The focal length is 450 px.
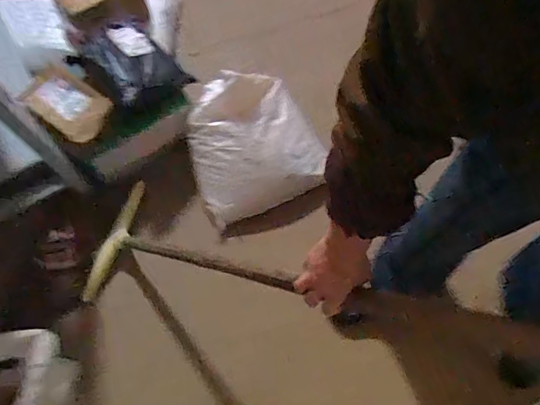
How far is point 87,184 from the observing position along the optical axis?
1186 millimetres

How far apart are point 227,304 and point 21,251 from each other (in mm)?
570

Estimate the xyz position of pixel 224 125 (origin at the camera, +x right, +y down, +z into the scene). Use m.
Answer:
(-0.120, -0.205, 1.182)

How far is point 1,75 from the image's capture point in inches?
52.15

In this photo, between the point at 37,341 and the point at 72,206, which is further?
the point at 72,206

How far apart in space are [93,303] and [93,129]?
449 mm

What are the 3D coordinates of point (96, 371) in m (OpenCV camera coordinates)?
(-0.454, 0.441, 1.166)

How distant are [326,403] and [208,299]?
0.409 m

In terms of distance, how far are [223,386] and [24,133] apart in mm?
803

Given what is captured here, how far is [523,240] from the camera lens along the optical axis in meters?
0.411

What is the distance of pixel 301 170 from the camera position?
123.0cm

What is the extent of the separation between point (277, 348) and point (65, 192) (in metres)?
0.696

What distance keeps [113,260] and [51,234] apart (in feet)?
0.641

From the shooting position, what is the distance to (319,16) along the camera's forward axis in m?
1.576

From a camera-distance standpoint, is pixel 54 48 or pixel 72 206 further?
pixel 54 48

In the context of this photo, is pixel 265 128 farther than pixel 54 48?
No

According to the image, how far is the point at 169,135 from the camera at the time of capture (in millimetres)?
1195

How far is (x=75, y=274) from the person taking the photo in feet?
4.112

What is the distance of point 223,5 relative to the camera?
1522mm

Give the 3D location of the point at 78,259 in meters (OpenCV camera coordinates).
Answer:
(-0.537, 0.160, 1.249)

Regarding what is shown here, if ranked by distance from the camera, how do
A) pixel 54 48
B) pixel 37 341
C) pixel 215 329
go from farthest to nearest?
1. pixel 54 48
2. pixel 215 329
3. pixel 37 341

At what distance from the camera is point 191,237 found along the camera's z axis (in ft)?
3.969

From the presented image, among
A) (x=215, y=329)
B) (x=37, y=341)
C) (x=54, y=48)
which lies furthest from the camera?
(x=54, y=48)
